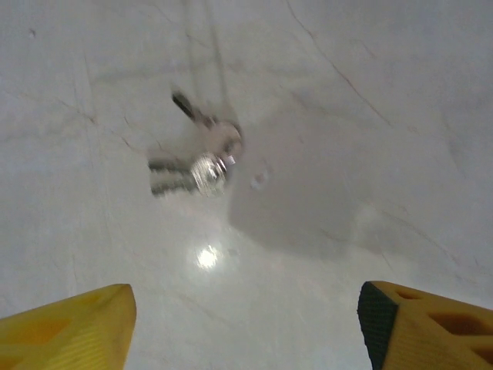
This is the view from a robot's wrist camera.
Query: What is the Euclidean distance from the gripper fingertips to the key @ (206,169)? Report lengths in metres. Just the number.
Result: 0.063
